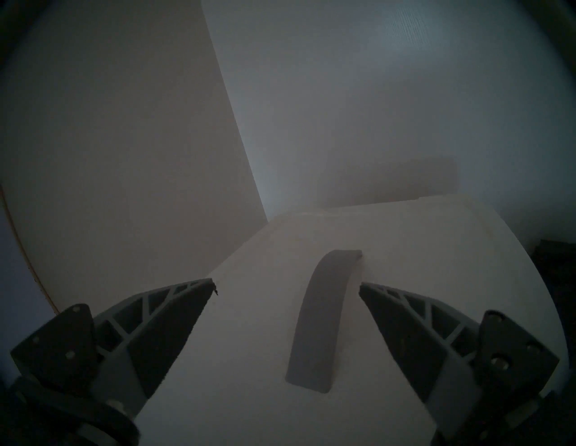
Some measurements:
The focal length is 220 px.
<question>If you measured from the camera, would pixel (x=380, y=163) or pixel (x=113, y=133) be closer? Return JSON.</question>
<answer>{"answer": "pixel (x=113, y=133)"}</answer>
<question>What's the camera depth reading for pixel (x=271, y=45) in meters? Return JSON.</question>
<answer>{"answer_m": 0.441}</answer>
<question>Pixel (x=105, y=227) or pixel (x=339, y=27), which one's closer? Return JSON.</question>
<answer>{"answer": "pixel (x=105, y=227)"}</answer>
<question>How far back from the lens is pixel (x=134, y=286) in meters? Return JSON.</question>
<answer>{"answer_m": 0.348}</answer>
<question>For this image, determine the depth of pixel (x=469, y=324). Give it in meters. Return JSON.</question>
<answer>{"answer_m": 0.059}</answer>
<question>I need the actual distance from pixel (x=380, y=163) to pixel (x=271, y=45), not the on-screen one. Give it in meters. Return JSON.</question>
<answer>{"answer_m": 0.355}</answer>
